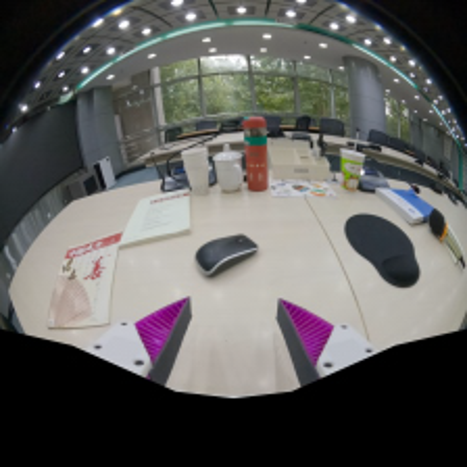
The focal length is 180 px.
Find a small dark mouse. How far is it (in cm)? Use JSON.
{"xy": [215, 257], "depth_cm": 28.7}
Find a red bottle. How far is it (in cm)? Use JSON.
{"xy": [255, 128], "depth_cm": 43.2}
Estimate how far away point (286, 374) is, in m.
0.15
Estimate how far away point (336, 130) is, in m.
2.46
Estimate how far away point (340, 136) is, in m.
2.45
